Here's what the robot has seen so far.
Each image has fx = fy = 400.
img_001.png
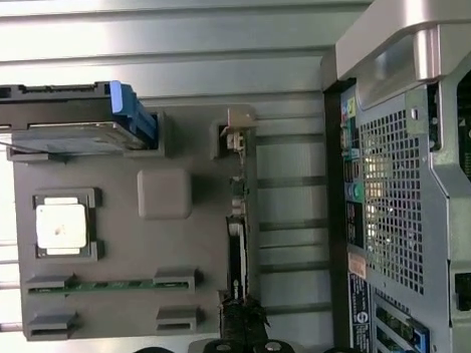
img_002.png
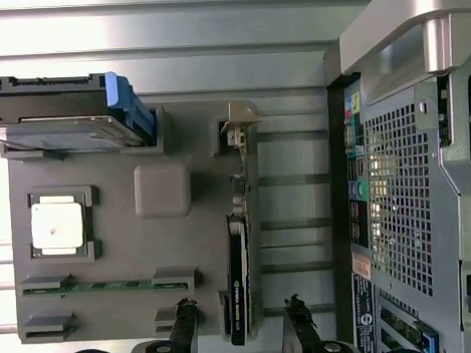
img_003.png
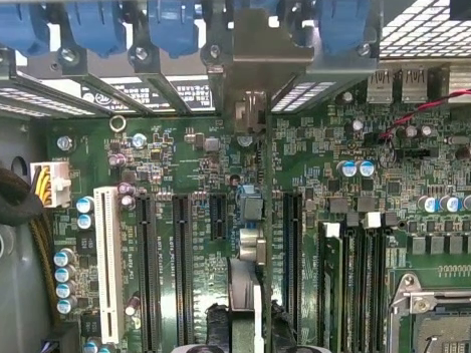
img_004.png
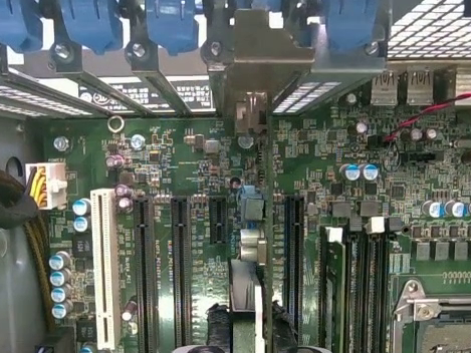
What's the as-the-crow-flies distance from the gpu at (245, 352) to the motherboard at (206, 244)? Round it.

roughly 9 cm

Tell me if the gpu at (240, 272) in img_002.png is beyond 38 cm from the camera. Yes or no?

no

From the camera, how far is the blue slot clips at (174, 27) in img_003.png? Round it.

roughly 10 cm

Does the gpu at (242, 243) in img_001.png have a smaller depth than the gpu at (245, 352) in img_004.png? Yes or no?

no

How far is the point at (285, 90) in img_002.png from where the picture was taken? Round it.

roughly 36 cm

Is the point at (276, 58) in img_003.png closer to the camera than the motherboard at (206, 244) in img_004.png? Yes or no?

yes

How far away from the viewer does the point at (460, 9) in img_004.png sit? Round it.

roughly 12 cm

